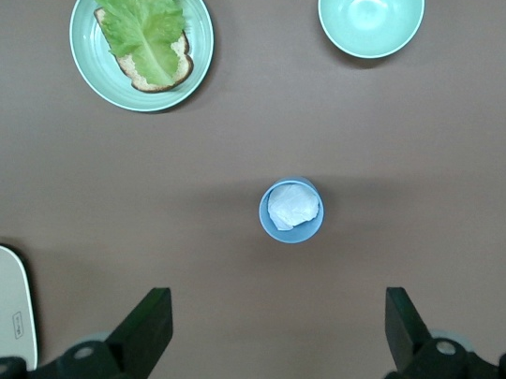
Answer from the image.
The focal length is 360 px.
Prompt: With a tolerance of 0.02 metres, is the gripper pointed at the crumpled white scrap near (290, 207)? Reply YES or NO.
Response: NO

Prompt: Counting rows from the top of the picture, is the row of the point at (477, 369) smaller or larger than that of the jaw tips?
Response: Larger

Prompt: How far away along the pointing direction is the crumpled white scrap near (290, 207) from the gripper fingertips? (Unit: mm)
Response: About 322 millimetres

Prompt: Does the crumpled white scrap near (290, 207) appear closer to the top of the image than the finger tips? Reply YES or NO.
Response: YES

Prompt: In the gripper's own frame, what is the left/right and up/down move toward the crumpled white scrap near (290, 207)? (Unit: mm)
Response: Left 6 millimetres and down 32 millimetres

